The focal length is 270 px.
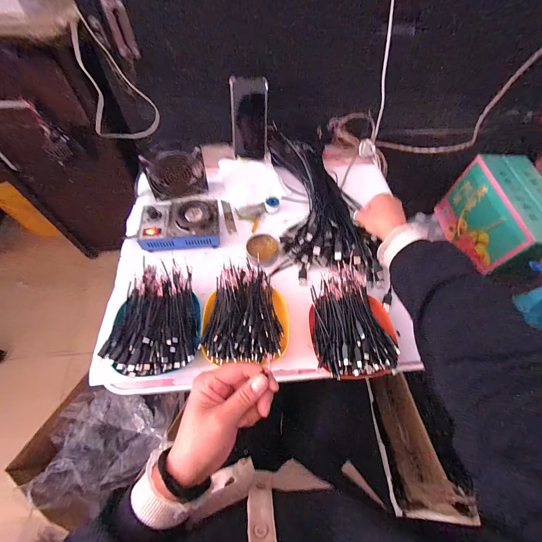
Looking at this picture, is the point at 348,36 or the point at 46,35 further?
the point at 348,36

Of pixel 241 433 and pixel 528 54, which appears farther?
pixel 528 54

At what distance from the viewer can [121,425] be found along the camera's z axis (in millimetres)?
611

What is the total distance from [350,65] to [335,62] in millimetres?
34

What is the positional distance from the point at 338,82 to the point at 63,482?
1078 mm

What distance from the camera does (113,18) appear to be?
0.472 m

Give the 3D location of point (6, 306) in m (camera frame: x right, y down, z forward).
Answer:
(-0.982, 0.132, 0.991)

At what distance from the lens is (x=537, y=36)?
564 mm

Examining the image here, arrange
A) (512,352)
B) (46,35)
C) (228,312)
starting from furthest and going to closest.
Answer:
(46,35)
(228,312)
(512,352)

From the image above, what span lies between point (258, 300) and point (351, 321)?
152mm

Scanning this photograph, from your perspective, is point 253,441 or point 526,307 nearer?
point 253,441

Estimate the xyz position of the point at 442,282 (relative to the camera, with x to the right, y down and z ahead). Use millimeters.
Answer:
(198, 13, 308)

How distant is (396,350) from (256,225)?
0.351 m

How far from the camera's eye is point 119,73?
0.545m

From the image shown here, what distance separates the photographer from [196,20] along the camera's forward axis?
50.9 centimetres

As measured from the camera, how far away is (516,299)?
59.2 centimetres

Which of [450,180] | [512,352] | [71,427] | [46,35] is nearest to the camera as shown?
[512,352]

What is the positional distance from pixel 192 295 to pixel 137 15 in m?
0.526

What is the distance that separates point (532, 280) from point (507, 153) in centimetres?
39.8

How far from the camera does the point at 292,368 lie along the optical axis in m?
0.428

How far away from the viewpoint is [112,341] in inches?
15.51

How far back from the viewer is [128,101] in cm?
59.9

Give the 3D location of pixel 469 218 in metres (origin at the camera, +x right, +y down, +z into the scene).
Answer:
(0.620, -0.164, 0.832)
